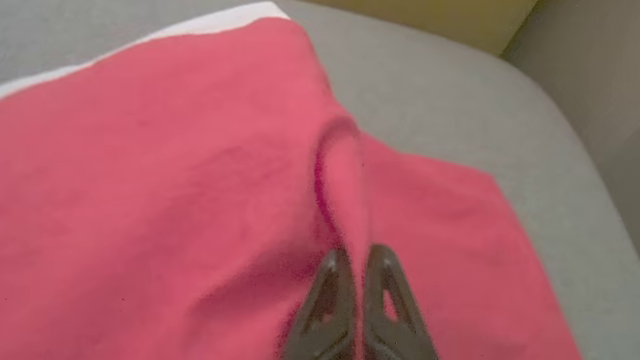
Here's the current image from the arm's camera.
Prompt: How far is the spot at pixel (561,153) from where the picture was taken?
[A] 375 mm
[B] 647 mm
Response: [A] 375 mm

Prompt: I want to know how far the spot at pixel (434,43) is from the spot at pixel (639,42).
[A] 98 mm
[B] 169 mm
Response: [B] 169 mm

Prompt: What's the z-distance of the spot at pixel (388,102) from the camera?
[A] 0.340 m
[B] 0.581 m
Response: [A] 0.340 m

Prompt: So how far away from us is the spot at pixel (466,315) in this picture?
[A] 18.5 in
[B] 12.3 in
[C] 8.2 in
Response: [C] 8.2 in

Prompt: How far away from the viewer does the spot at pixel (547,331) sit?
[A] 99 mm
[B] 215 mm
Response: [B] 215 mm

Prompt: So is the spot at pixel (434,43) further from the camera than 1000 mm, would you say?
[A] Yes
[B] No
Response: [B] No

